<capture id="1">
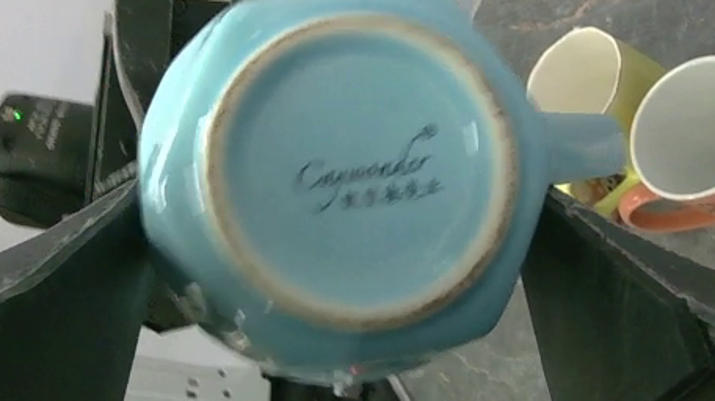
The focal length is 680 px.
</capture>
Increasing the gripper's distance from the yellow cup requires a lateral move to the left.
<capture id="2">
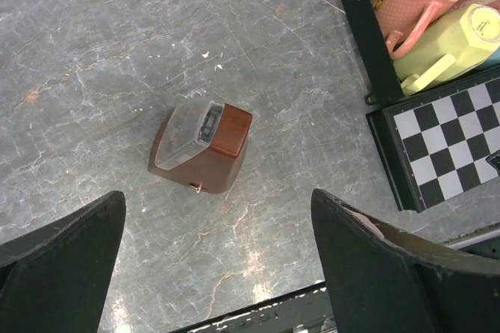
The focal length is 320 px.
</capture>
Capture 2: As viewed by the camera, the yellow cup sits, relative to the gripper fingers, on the right.
